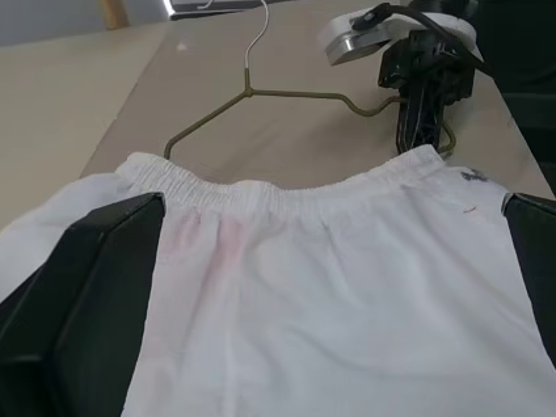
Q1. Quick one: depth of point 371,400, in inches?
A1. I'd estimate 10.0 inches.

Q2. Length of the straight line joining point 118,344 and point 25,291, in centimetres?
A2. Best guess: 1.6 centimetres.

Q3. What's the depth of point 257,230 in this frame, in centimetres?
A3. Its depth is about 34.5 centimetres.

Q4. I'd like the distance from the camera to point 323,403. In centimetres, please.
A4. Roughly 25.7 centimetres.

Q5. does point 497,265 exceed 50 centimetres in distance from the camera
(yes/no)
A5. no

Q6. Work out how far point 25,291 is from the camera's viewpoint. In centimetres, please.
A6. Approximately 6.9 centimetres.

